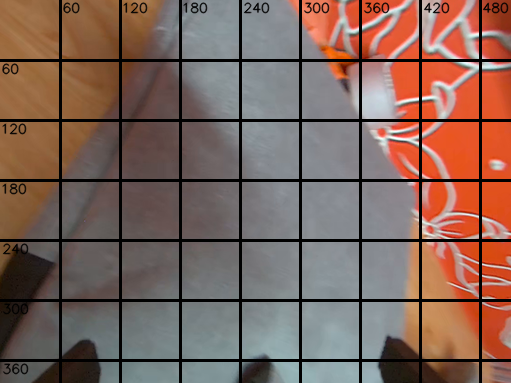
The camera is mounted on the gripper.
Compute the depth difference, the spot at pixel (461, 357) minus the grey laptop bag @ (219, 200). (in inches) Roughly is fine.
~19 in.
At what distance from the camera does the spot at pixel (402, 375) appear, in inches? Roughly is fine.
~3 in.
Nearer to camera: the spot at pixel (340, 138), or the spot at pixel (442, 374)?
The spot at pixel (340, 138).
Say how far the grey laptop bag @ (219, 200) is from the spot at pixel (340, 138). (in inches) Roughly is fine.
~6 in.
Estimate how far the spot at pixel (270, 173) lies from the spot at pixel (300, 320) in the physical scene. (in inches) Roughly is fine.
~4 in.
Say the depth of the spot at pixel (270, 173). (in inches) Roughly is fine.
~8 in.
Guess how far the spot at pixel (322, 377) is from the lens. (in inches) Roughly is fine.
~9 in.
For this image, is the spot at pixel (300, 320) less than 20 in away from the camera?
Yes.
